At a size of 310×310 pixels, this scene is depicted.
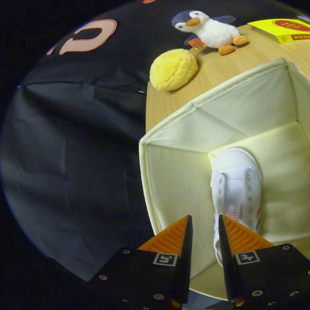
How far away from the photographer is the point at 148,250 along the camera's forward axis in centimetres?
7.7

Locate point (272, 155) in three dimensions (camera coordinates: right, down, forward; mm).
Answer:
(182, -1, 166)

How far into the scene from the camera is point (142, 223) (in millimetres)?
734

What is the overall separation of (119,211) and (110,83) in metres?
0.820

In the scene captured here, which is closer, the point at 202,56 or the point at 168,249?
the point at 168,249

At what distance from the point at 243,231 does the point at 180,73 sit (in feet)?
1.318

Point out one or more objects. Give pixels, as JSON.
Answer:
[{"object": "white shoe", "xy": [236, 185]}, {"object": "yellow book", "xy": [291, 30]}]

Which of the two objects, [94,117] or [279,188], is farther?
[94,117]

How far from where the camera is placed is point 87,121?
30.00 inches

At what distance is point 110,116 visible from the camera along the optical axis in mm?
810

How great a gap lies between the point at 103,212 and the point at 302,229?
2.559 feet

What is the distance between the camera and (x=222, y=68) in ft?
0.914

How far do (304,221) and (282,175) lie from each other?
0.356 feet

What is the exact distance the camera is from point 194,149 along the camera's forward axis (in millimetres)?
227

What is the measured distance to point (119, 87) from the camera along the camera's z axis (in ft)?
2.487

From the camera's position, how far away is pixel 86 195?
0.640 m

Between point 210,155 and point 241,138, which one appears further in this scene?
point 210,155

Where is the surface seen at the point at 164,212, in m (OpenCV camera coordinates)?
(0.008, 0.082, 0.165)
